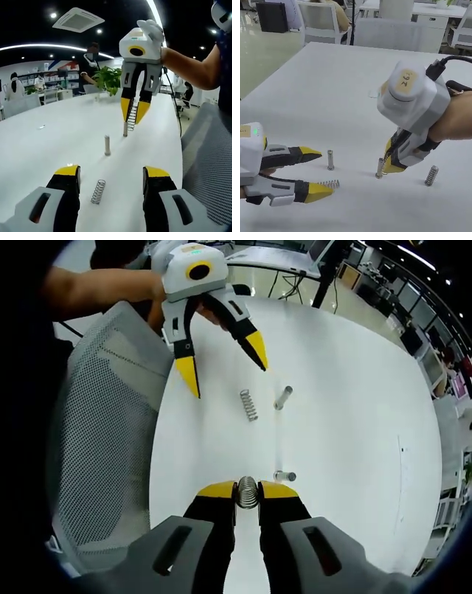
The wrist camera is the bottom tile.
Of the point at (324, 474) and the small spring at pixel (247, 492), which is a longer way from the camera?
the point at (324, 474)
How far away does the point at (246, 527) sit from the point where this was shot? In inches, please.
approx. 7.5 in
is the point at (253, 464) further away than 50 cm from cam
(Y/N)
N
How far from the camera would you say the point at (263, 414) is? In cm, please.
approx. 25.6 cm
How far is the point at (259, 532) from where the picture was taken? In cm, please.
approx. 18.8 cm
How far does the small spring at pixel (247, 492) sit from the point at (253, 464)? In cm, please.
approx. 12.1 cm
